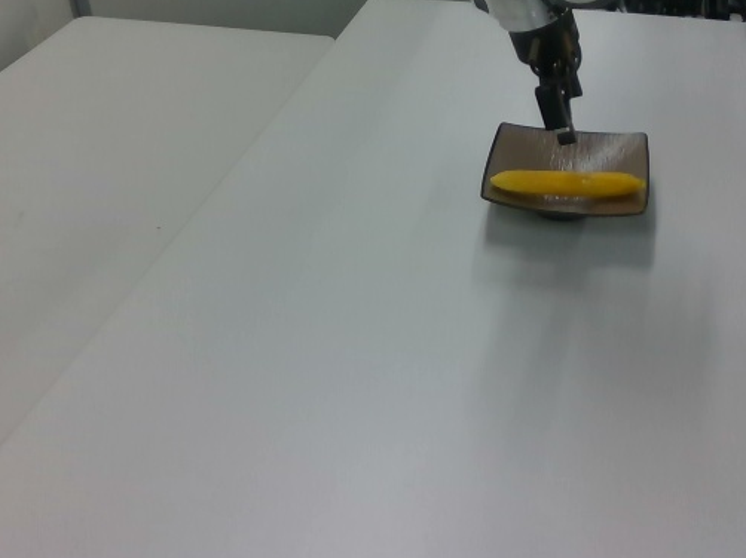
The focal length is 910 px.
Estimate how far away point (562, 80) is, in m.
1.092
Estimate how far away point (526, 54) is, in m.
1.073
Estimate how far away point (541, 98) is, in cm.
107.1
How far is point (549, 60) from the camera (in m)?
1.067
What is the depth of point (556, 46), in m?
1.055
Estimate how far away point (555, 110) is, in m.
1.076
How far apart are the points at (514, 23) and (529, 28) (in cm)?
1.8
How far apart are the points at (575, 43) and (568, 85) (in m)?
0.051
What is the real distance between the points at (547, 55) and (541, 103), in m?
0.055
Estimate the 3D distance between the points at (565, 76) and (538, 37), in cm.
6.6
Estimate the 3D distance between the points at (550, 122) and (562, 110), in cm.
2.4
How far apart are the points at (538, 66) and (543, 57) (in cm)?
1.5
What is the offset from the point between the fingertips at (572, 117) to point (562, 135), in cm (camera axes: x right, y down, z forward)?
-2.6, 2.8, -4.7
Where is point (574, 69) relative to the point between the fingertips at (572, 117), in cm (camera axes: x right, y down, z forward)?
-0.1, -6.1, -1.2
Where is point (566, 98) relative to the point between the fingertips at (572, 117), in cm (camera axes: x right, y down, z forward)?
-2.7, -1.4, -7.0
